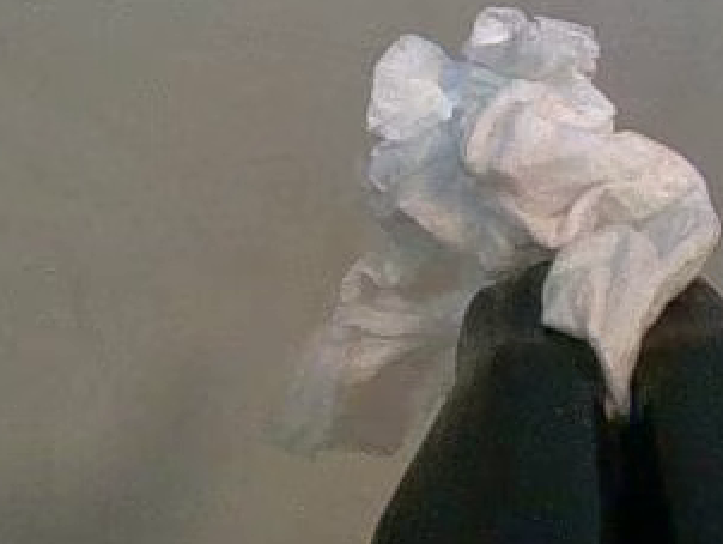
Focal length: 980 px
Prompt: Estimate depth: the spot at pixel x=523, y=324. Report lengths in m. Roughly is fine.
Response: 0.08

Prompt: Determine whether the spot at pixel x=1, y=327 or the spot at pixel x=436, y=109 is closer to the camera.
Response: spot at pixel x=436, y=109

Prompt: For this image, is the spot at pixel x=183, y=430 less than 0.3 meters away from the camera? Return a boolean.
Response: false

